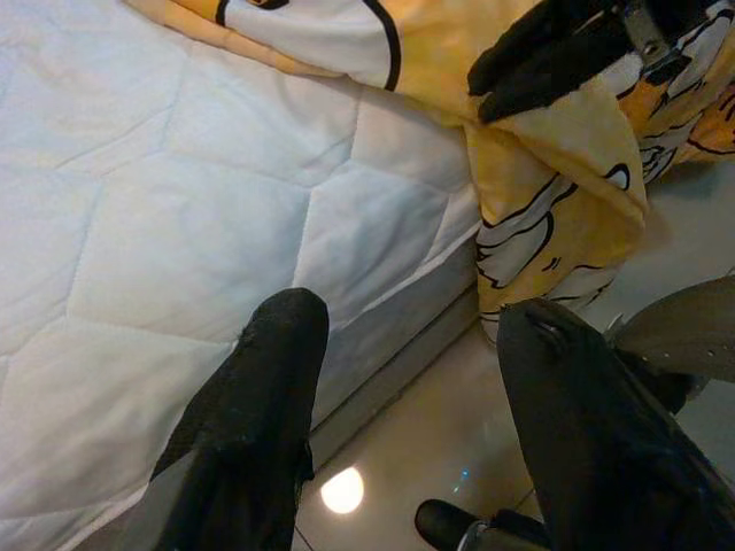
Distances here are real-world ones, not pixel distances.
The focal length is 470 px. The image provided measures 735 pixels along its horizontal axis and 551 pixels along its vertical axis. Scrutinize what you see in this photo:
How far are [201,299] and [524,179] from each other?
239 millimetres

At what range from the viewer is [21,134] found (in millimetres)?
293

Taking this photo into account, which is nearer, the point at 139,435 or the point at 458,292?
the point at 139,435

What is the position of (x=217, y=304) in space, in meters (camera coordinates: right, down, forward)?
(-0.092, 0.016, 0.278)

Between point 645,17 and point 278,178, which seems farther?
point 278,178

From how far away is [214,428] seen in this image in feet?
0.21

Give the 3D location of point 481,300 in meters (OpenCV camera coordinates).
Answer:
(0.131, 0.028, 0.573)

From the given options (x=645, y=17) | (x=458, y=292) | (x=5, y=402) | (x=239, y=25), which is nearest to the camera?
(x=645, y=17)

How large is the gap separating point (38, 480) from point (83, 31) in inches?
11.30

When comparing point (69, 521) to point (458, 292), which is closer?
point (69, 521)

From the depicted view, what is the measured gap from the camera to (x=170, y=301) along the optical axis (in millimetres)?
269

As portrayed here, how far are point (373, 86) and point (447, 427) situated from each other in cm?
62.2

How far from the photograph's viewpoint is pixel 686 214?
0.90 meters

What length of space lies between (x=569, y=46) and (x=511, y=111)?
4.8 cm

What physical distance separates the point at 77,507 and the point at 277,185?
0.22 meters

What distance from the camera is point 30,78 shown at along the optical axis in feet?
1.01

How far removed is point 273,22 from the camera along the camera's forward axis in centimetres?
27.9

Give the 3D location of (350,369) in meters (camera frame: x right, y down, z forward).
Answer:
(-0.022, 0.087, 0.448)

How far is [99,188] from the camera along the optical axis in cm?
27.7

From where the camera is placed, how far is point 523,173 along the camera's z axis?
343 millimetres

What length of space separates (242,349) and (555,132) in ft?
0.96

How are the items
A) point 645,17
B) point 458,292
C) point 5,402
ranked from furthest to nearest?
point 458,292, point 5,402, point 645,17

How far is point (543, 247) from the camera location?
46.7 cm
